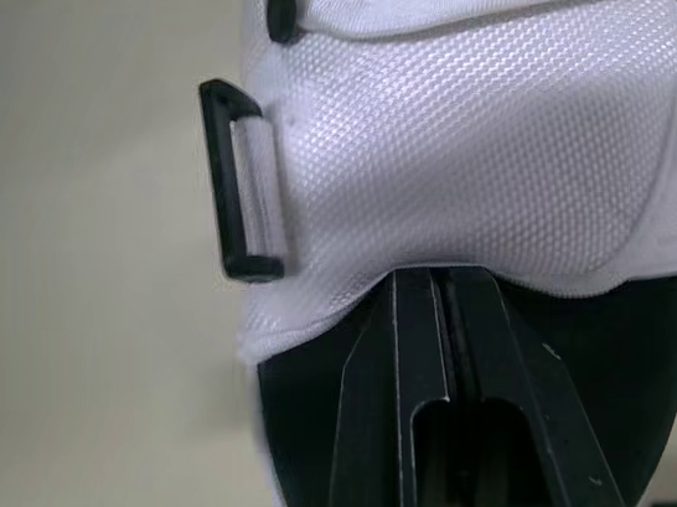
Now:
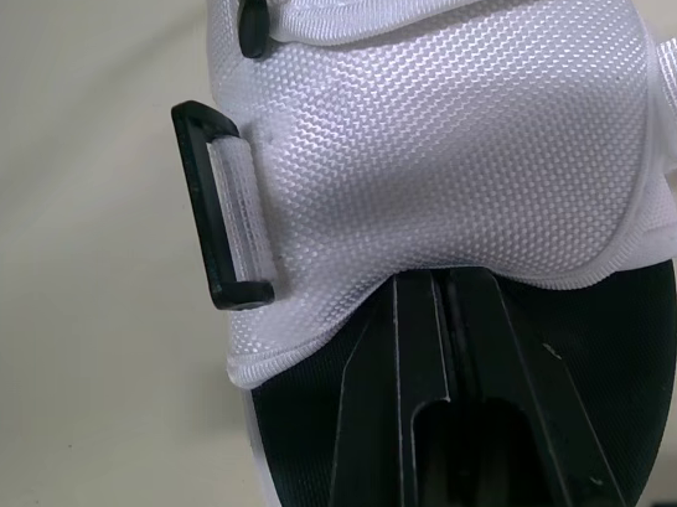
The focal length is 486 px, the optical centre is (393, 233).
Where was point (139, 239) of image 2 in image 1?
[157, 241]
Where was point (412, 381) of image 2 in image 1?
on the gripper
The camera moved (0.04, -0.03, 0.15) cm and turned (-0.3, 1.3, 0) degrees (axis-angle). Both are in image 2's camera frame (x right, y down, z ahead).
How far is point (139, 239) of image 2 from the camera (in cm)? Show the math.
Match in image 1: (157, 241)
Lens distortion: small
With the camera's turn undone = (157, 241) rotated by (0.3, -1.3, 0) degrees = (143, 239)
Parallax in x = 143 - 139 = 4 px, too small to triangulate
Depth ~ 11.6 cm
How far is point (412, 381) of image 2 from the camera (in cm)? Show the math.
Match in image 1: it moves with the camera, so can't triangulate
Depth ~ 6.1 cm
